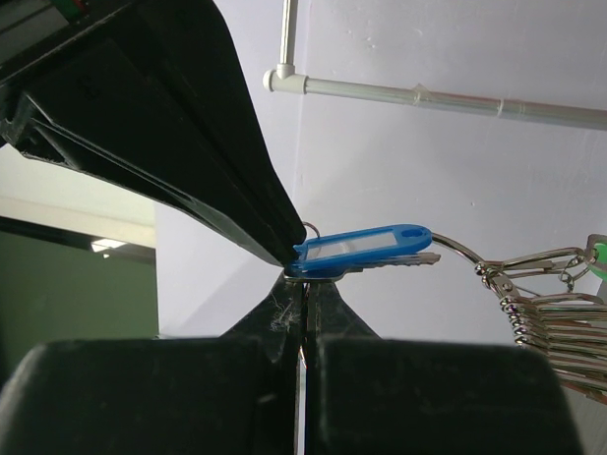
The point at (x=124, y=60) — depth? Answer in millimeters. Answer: Its depth is about 85 mm.
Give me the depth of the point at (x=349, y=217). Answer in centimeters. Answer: Estimated at 79 cm.
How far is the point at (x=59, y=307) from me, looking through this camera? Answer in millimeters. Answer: It's roughly 1245 mm from the lens.
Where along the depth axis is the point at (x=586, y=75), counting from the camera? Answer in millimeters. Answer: Close to 604 mm.
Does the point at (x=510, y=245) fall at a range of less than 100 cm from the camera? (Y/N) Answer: Y
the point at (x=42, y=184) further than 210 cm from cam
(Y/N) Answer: N
